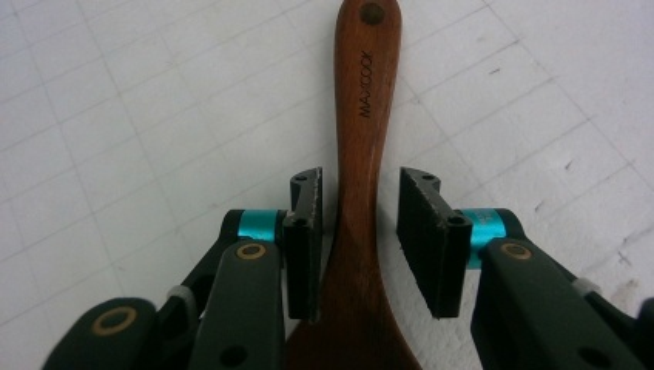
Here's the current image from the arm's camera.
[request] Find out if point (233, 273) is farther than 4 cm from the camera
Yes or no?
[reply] yes
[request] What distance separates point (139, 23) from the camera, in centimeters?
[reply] I'd estimate 13.2 cm.
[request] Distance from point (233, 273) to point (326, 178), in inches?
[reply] Just about 2.4 in.
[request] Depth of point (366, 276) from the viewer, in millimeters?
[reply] It's 87 mm away.
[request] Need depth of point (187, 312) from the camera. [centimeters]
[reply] 6.3 cm, roughly.
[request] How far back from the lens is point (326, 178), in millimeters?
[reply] Somewhere near 116 mm.
